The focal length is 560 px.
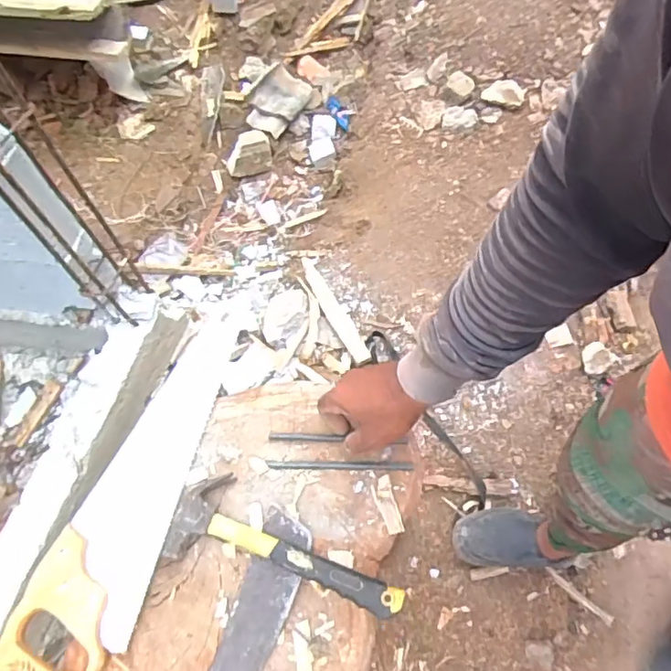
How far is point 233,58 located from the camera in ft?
5.788

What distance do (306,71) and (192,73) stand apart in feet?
1.372

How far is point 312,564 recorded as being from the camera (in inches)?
23.36

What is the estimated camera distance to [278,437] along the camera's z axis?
0.674 m

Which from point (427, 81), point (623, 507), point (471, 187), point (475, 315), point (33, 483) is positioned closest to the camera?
point (475, 315)

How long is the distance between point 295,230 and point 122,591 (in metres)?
1.199

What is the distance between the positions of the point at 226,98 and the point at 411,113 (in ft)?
1.897

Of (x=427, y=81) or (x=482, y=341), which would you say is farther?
(x=427, y=81)

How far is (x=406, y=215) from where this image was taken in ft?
4.810

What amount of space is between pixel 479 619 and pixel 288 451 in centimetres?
70.4

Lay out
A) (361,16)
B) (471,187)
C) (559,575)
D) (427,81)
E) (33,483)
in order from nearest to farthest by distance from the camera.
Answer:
(33,483)
(559,575)
(471,187)
(427,81)
(361,16)

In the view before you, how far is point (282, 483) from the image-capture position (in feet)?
2.148

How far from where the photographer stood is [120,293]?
3.417ft

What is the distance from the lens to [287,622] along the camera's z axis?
0.597 metres

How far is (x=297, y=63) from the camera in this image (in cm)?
189.8

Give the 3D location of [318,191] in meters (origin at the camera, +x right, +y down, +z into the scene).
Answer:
(-0.052, -0.439, 1.706)

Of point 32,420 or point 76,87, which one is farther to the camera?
point 76,87

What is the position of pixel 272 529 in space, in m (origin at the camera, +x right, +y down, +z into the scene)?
(-0.069, 0.215, 0.620)

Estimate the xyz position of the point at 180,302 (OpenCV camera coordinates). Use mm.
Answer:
(-394, -85, 1420)

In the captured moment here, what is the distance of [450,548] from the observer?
3.836 feet

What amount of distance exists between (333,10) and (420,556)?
5.941ft

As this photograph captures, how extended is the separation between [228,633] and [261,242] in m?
1.207

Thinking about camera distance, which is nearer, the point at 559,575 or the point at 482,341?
the point at 482,341
